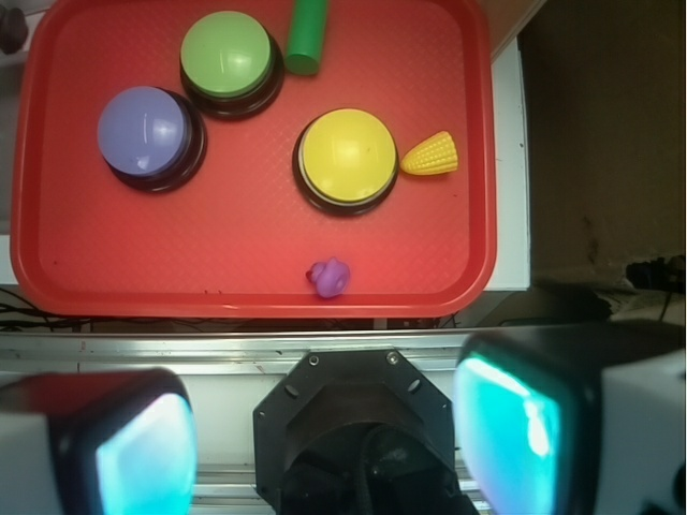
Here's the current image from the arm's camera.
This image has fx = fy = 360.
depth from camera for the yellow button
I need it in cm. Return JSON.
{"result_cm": 27.7}
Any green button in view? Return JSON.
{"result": true}
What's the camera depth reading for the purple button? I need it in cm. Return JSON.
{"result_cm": 26.9}
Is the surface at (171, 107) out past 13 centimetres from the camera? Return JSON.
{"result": true}
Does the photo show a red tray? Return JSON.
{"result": true}
